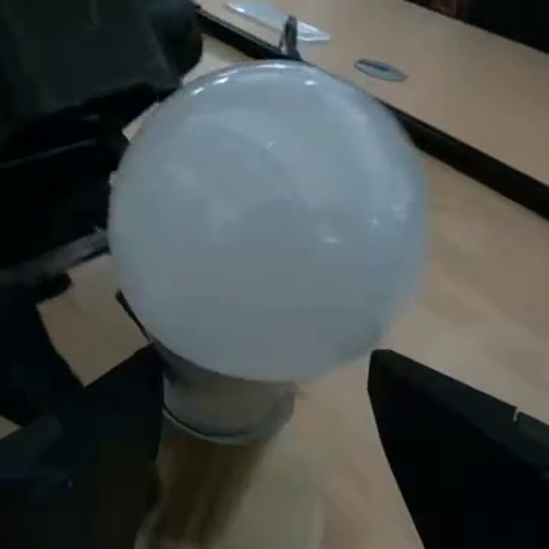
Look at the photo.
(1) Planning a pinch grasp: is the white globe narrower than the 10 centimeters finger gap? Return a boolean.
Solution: True
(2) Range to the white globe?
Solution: 7.8 centimeters.
